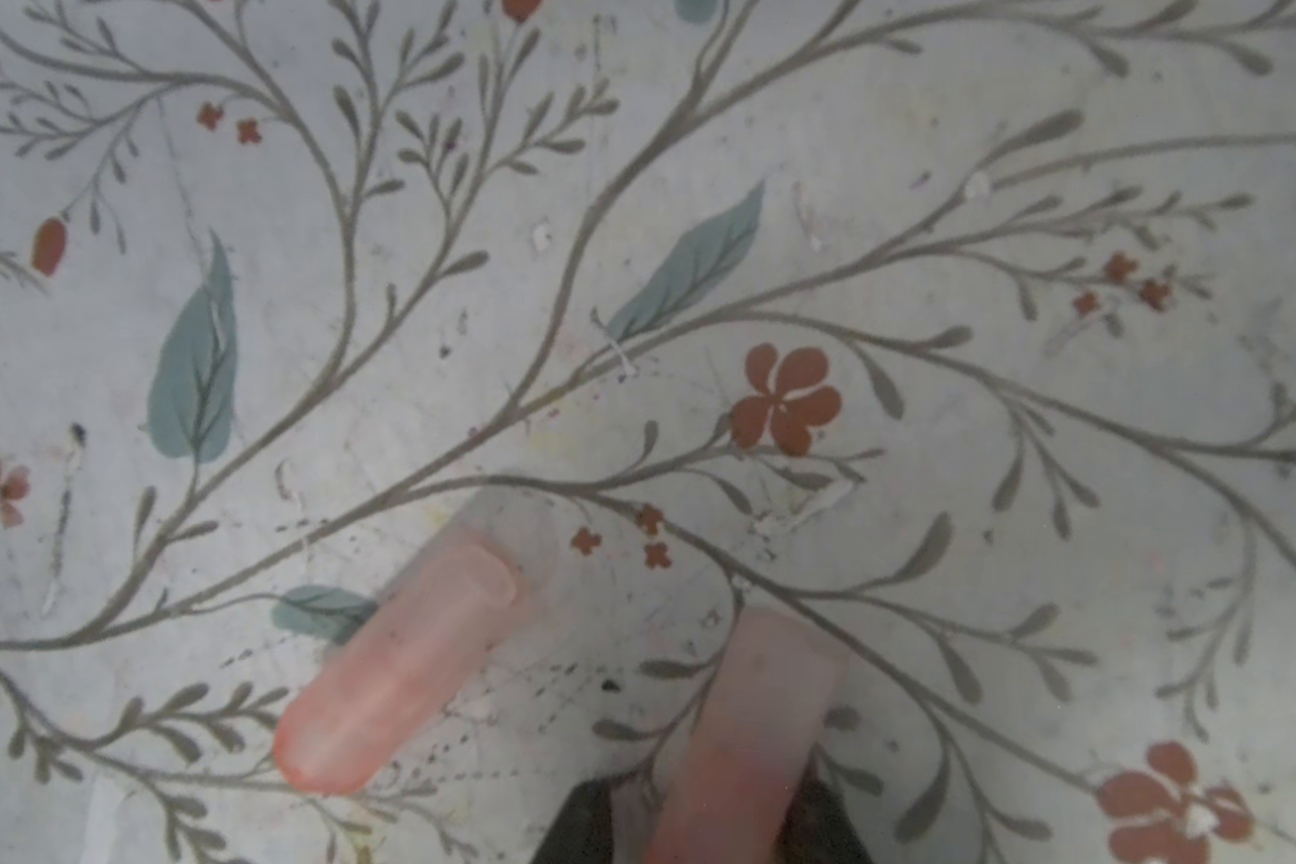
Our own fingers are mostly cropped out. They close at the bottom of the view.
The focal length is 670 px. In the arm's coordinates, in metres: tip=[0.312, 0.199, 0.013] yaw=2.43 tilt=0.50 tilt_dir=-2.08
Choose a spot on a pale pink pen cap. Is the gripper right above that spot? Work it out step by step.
Pale pink pen cap: pixel (781, 672)
Going straight down, the gripper lands at: (698, 811)
Error right in the image: about 0.012 m
Error up in the image: about 0.020 m
Image right, in the arm's axes = (cos(yaw), sin(yaw)) = (cos(2.43), sin(2.43)) = (-0.757, 0.653)
Image up, in the arm's axes = (-sin(yaw), cos(yaw)) = (-0.653, -0.757)
Move = error right * image right + error up * image up = 0.012 * (-0.757, 0.653) + 0.020 * (-0.653, -0.757) = (-0.022, -0.007) m
Goal = tip + move = (0.312, 0.199) + (-0.022, -0.007) = (0.290, 0.192) m
Distance to move = sqrt((-0.022)^2 + (-0.007)^2) = 0.023 m
Lined up (within 0.02 m)? 0.023 >= 0.02, so no
